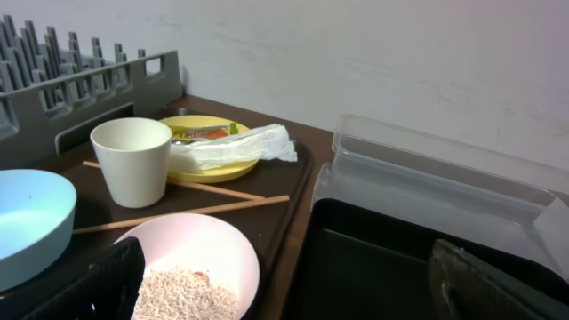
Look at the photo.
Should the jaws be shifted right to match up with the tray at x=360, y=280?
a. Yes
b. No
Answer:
a
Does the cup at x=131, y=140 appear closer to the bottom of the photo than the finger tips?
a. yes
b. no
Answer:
b
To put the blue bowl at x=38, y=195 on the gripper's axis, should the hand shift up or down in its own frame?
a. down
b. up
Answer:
a
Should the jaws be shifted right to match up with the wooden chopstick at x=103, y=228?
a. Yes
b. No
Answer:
b
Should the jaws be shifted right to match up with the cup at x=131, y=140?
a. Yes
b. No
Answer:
b
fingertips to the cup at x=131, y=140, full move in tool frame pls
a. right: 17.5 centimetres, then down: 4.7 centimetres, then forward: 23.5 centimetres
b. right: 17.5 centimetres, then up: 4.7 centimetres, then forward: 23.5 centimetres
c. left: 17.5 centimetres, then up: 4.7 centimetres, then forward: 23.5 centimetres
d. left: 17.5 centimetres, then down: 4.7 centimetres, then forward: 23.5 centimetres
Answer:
d
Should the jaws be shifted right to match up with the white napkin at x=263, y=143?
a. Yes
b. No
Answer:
b
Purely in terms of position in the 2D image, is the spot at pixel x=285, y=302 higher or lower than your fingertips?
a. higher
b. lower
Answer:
b
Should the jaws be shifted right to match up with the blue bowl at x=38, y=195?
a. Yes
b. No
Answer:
b
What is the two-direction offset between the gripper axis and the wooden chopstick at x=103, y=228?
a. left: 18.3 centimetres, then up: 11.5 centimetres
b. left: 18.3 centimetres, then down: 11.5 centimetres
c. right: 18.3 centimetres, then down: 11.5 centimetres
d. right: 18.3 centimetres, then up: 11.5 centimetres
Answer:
b
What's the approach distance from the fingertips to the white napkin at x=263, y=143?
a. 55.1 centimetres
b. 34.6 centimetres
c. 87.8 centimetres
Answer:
b
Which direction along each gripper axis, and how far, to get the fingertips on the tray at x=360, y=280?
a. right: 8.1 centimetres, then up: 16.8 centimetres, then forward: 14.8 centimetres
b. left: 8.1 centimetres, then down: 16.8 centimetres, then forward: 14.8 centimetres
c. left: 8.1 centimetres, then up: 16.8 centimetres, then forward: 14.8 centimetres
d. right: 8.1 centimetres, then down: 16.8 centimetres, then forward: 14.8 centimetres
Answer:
d
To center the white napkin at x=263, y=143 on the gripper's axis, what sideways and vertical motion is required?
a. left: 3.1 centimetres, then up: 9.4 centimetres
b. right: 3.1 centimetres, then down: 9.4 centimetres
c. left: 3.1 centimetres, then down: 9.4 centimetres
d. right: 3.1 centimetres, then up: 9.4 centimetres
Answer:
c
